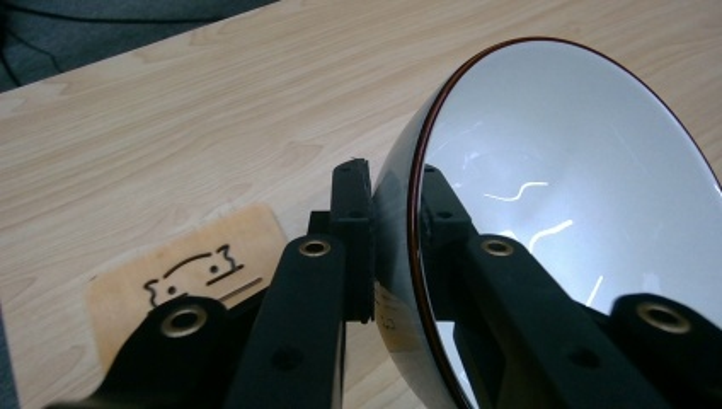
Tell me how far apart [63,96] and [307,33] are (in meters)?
0.23

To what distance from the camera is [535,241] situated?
0.17 meters

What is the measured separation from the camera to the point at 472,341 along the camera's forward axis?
2.89 inches

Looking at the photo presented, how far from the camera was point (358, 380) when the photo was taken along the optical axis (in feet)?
0.80

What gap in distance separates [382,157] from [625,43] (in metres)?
0.31

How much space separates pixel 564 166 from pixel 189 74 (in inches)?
12.99

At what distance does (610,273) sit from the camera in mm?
160

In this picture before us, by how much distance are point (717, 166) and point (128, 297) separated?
0.50 m

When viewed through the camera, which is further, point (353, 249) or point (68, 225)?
point (68, 225)

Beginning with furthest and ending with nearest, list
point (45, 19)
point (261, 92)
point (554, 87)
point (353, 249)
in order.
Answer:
point (45, 19) → point (261, 92) → point (554, 87) → point (353, 249)

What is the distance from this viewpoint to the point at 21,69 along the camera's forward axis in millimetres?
1095

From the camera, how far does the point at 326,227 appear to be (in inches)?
3.67

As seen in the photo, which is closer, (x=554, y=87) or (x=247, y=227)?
(x=554, y=87)

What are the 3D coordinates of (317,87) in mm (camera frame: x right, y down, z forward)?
(-41, -110, 348)

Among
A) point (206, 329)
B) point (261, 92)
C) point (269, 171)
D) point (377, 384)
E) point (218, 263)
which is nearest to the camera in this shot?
point (206, 329)

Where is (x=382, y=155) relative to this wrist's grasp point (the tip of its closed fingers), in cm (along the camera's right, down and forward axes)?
(1.3, -3.7, 21.2)

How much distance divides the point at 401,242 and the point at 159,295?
23.8cm

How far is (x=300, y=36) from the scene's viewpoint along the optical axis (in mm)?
375

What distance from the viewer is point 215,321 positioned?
0.205 feet

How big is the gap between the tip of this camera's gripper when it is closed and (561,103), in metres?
0.09

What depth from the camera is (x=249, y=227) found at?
285 mm

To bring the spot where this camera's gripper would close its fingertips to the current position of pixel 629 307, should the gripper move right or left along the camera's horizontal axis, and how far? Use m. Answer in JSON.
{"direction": "right", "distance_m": 0.042}

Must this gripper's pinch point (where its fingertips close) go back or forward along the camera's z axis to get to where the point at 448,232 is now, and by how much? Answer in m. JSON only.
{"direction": "back", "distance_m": 0.024}

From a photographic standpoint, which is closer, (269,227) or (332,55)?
(269,227)

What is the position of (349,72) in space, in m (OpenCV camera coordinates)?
(-0.011, -0.128, 0.358)

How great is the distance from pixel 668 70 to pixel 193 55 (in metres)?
0.48

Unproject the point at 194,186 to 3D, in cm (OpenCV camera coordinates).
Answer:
(-13.5, -1.5, 29.9)
